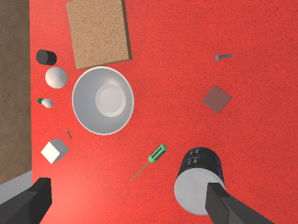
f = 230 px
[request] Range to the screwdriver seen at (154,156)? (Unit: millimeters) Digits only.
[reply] 418
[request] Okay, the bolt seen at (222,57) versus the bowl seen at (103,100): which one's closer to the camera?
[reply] bolt
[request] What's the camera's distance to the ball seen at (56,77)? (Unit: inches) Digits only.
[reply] 16.7
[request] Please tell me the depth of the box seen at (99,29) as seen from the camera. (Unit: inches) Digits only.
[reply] 16.3
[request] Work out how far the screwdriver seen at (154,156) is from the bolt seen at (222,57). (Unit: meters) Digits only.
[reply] 0.205
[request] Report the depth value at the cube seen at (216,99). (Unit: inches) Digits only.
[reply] 14.4
